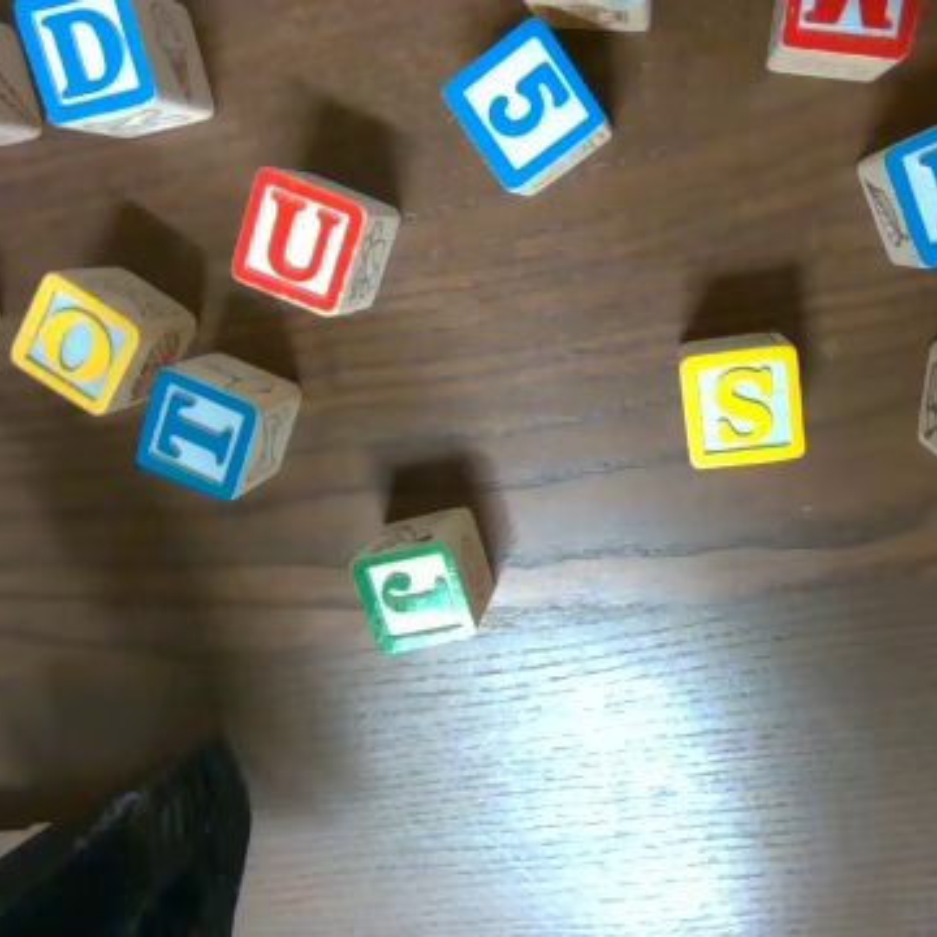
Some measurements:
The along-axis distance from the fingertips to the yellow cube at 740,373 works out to 0.135 metres.
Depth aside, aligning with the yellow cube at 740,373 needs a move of 0.036 metres right and 0.003 metres up.
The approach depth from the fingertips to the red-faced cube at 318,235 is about 0.149 metres.
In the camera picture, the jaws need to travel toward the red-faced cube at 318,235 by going up.
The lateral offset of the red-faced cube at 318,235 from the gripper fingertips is 0.072 metres left.
